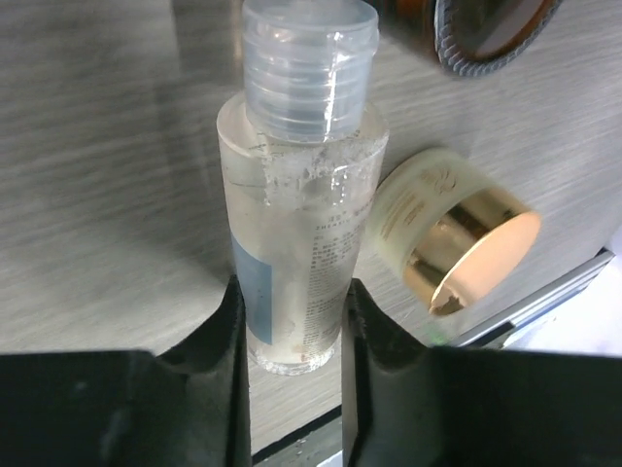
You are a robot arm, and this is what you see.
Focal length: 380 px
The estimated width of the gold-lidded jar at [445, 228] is 0.066 m.
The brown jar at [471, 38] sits 0.082 m from the camera.
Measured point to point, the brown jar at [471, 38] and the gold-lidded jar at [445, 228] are 0.067 m apart.
